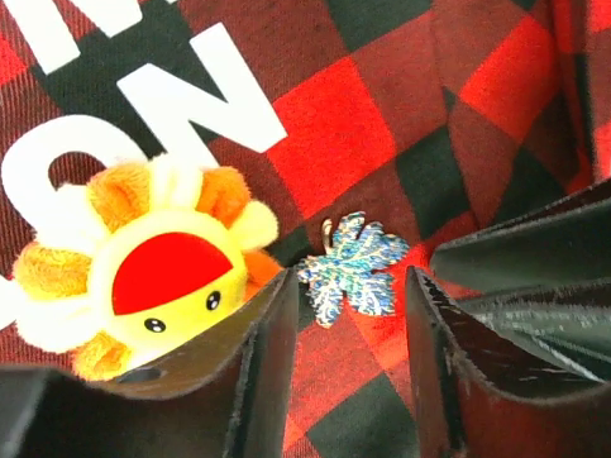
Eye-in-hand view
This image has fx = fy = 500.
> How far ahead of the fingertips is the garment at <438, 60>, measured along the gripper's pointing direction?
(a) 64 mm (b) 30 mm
a
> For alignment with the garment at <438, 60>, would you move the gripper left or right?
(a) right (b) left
a
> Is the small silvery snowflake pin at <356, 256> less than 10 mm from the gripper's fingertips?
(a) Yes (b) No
b
